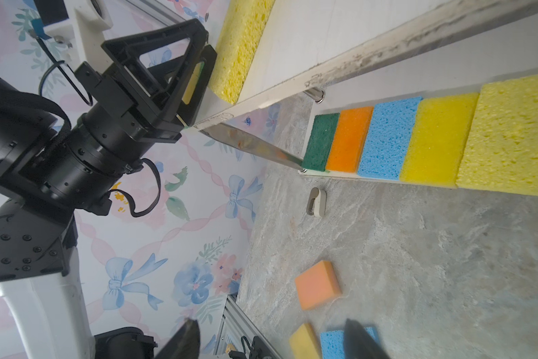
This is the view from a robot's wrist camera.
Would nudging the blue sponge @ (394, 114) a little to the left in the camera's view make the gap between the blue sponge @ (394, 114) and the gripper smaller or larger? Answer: smaller
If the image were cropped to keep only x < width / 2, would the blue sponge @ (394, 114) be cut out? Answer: yes
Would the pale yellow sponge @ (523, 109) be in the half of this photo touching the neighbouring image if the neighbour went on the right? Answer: yes
